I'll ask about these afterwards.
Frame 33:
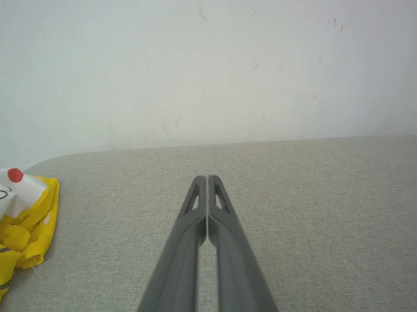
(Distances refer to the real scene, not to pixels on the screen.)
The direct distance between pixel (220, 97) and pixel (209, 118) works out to 6.3 centimeters.
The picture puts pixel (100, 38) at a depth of 45.3 centimeters.
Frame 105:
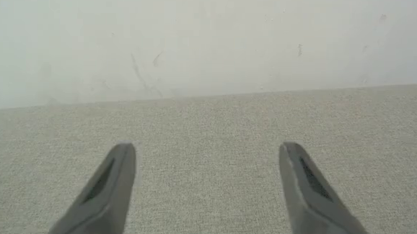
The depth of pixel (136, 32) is 54.6 centimeters.
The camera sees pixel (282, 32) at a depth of 54.7 centimeters.
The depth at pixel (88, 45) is 55.7 centimeters.
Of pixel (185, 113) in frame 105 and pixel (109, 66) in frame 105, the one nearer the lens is pixel (185, 113) in frame 105.
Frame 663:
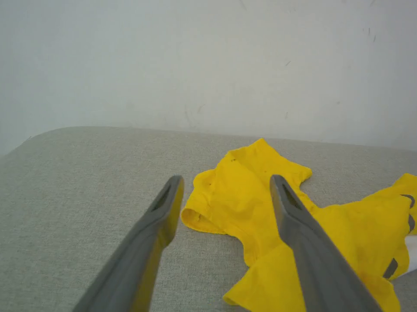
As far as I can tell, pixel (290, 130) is 57.5 centimeters from the camera.
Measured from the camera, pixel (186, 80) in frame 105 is 59.7 centimeters away.
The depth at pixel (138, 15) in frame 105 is 53.0 centimeters.
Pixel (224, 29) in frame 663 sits 44.8 centimeters from the camera.
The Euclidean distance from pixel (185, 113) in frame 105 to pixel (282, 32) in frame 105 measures 23.5 centimeters.
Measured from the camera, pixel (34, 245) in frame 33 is 24.3 centimeters away.
